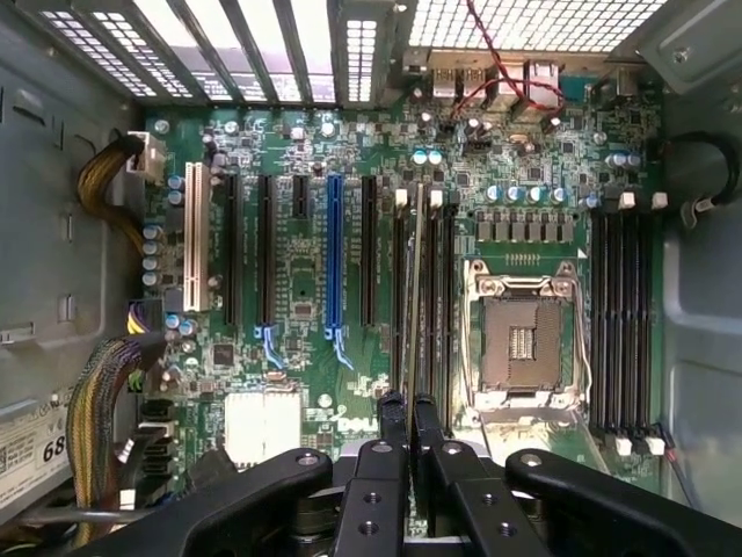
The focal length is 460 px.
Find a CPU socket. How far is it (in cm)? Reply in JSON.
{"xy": [519, 337], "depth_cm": 28.2}
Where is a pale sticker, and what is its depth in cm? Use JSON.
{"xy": [46, 446], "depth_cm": 20.4}
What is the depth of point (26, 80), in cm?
18.5
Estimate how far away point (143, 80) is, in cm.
24.1
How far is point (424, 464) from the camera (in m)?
0.115
